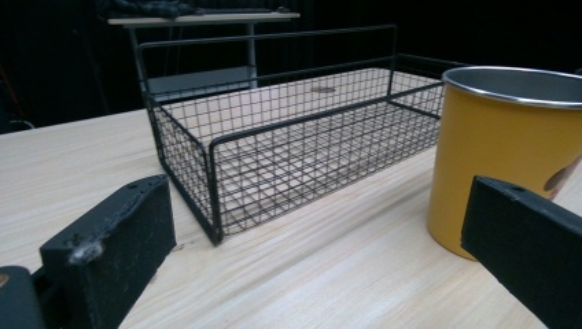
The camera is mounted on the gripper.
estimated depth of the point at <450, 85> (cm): 16.7
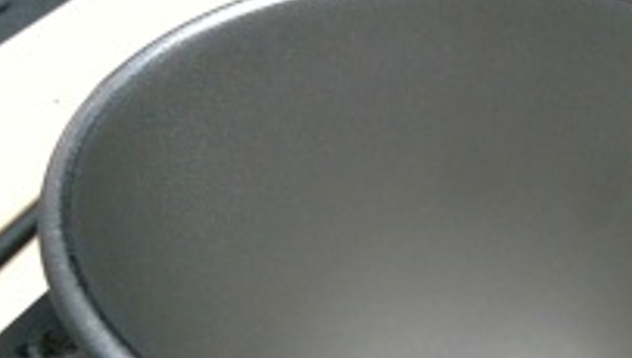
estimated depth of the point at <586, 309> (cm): 10.2
